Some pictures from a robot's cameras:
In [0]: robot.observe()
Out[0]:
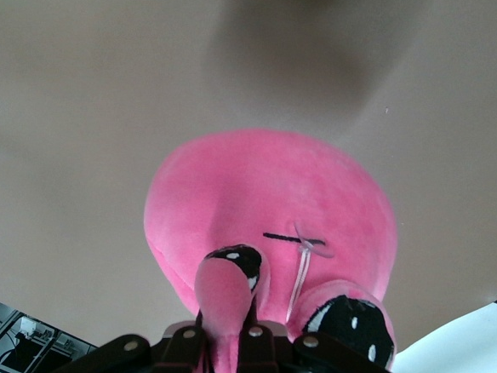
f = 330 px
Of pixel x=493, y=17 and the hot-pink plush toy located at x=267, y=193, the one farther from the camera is pixel x=493, y=17.
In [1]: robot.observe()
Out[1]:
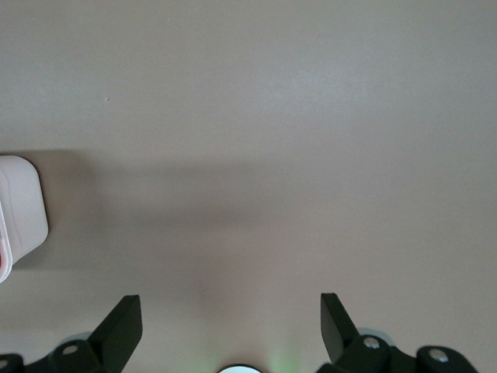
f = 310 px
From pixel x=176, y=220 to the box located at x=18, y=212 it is eleven inches.
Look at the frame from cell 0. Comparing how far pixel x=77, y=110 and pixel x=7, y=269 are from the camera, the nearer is pixel x=77, y=110.
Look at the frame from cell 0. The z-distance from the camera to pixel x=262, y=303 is six inches.
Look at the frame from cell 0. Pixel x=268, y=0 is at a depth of fifteen inches.
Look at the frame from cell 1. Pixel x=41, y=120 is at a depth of twenty-four inches.
